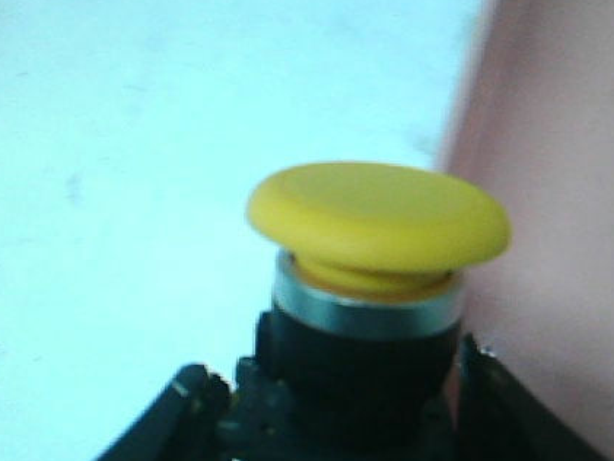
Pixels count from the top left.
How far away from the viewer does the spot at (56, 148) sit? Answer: 32 centimetres
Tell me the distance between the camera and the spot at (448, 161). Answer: 30 centimetres
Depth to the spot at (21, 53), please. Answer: 33 centimetres
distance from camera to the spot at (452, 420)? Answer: 9 centimetres
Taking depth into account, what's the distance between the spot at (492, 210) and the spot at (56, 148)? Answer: 21 centimetres
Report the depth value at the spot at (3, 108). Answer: 33 centimetres
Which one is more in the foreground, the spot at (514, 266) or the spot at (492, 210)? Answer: The spot at (492, 210)
